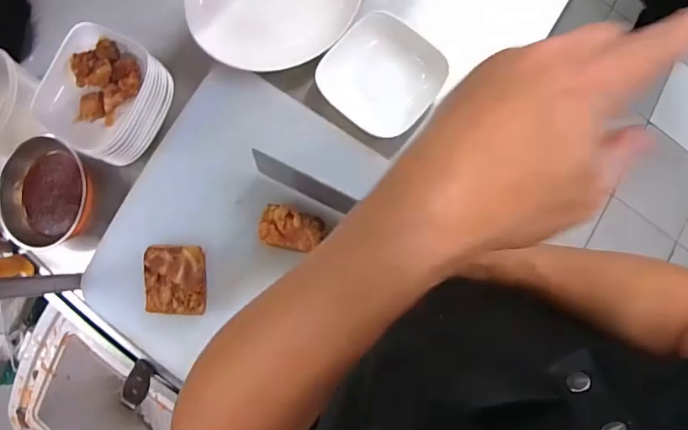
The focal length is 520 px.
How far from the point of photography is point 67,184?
683 millimetres

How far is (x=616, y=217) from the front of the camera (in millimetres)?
1515

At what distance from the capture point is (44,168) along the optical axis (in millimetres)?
675

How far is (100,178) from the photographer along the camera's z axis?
2.374 feet

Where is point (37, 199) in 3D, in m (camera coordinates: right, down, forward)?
(-0.459, -0.016, 0.672)

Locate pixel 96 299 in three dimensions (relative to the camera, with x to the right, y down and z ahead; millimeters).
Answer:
(-348, 120, 658)

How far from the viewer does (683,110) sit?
5.084ft

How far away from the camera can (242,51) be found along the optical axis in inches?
25.95

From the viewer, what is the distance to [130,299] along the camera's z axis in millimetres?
659

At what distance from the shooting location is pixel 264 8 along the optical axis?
0.659 metres

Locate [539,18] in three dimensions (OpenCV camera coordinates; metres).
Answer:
(0.301, -0.309, 0.728)

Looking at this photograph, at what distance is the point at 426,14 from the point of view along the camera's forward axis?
2.331 ft
